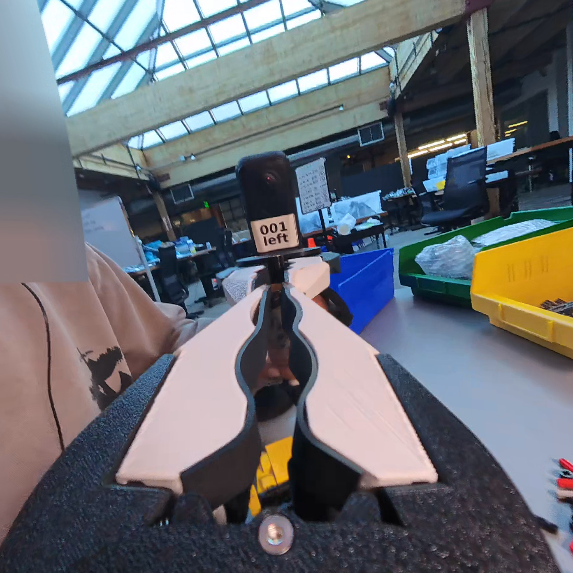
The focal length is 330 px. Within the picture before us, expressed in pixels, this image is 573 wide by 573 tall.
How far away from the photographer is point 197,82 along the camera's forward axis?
5052 mm

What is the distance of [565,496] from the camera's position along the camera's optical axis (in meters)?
0.20

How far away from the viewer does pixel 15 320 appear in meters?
0.23

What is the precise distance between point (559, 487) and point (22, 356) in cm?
37.2

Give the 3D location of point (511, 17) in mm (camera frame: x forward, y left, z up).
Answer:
(5405, -3310, 3873)

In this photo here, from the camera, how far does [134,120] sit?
16.860ft

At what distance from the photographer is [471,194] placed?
11.586 ft

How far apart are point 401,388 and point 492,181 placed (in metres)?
4.32

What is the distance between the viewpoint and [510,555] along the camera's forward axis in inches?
1.93

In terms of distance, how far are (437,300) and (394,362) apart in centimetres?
59.0

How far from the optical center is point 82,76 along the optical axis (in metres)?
5.06

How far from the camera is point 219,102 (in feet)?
16.76

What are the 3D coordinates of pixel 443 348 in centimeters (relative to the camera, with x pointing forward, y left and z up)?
(43.9, -20.9, -8.7)

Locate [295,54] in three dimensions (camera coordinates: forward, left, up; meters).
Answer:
(4.935, -0.121, 3.128)

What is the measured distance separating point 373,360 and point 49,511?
78 mm

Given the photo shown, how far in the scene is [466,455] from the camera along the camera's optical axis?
6.5 cm

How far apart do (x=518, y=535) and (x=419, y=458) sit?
1.8 centimetres
